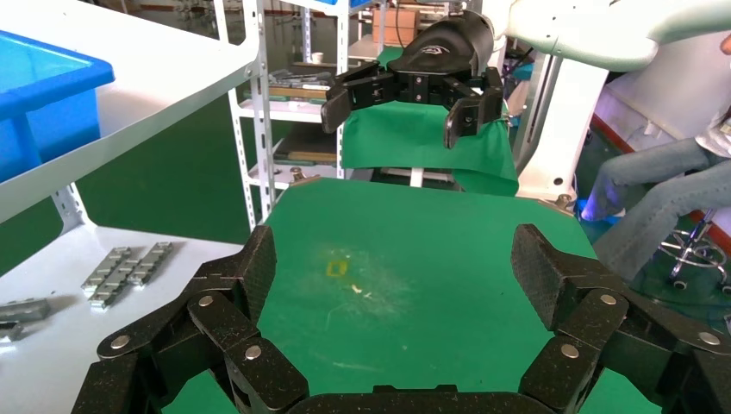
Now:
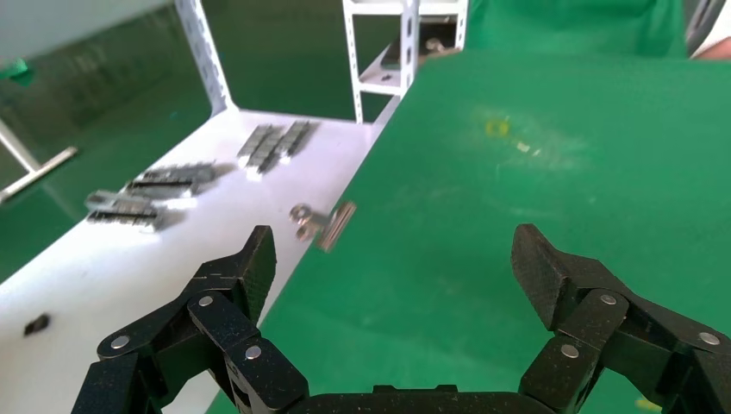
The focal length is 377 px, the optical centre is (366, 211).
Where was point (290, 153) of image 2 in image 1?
[145, 282]
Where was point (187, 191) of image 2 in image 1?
[6, 336]
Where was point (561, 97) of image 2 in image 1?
[397, 233]
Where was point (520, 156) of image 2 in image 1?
[351, 300]
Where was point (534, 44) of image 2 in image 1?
[402, 155]
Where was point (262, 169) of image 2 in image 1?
[109, 302]
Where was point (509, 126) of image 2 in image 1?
[348, 265]
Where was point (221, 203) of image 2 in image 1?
[50, 347]
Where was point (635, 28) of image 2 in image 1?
[477, 147]
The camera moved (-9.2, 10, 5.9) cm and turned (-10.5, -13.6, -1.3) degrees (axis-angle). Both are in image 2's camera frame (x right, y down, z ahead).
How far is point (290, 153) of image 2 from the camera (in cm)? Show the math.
In image 1: (145, 282)
Lens distortion: small
Without the rotation = (145, 282) rotated by (10.5, 13.6, 1.3) degrees = (254, 205)
Shift in y = 205 - 153 = 52 px
Pixels from centre = 205 - 211 = -6 px
Depth = (focal length * move down - pixels from centre * move ahead) / shift = (377 * 10 - (-6) * 5.9) / 52 = (3770 - (-35.4)) / 52 = 3805.4 / 52 = 73.2 cm
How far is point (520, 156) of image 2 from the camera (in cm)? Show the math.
In image 1: (351, 300)
Lens distortion: small
Without the rotation = (351, 300) rotated by (10.5, 13.6, 1.3) degrees = (440, 231)
Shift in x = 440 - 520 = -80 px
Pixels from centre = 440 - 366 = 74 px
Depth = (focal length * move right - pixels from centre * move ahead) / shift = (377 * (-9.2) - 74 * 5.9) / (-80) = (-3468.4 - 436.6) / (-80) = -3905 / (-80) = 48.8 cm
